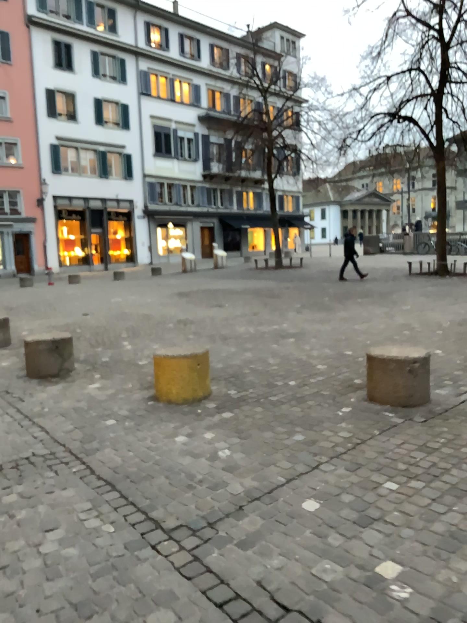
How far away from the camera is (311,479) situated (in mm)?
2932

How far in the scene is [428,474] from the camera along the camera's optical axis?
2.91m

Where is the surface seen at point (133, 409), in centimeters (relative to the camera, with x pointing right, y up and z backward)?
(-82, -87, -432)

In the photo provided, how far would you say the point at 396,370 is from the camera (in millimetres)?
4035

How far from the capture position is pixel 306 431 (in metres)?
3.66

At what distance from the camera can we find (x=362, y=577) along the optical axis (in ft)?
6.86

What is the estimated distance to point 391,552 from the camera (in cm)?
223

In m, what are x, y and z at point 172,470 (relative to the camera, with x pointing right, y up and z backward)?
(-0.36, -1.00, -3.16)

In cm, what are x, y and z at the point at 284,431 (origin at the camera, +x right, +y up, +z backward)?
(37, -89, -368)

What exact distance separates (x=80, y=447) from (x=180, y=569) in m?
1.63

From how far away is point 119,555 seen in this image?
2311 millimetres

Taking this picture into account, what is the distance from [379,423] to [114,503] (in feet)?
6.40

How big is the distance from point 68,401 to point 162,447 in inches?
60.8

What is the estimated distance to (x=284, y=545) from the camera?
2332 mm

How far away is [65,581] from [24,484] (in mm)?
1072

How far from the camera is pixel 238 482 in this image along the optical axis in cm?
296
